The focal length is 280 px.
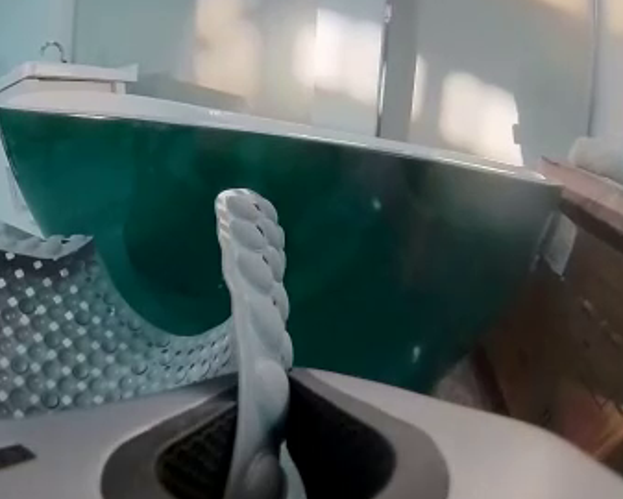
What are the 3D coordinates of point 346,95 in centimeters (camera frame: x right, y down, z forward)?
(11.9, -48.3, 80.6)

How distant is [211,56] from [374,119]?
0.738m

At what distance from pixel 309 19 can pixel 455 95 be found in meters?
0.579

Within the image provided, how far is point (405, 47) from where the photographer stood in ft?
2.627

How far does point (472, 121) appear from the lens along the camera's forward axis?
0.850 m

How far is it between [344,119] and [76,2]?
173.8 cm

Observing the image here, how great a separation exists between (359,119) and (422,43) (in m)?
0.363

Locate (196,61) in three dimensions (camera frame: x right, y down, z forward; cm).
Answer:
(-47.7, -80.3, 98.0)

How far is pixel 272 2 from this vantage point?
81.3cm

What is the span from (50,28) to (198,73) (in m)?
1.082

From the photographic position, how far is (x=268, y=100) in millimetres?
992

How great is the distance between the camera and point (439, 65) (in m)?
0.801

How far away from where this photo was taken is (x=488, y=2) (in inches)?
25.73

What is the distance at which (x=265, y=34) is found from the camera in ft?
2.871

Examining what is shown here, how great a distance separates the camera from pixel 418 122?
0.905 metres

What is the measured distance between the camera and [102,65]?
108.3cm

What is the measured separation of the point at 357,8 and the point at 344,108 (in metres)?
0.318

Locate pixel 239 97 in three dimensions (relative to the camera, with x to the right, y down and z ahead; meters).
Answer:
(-0.285, -0.621, 1.013)
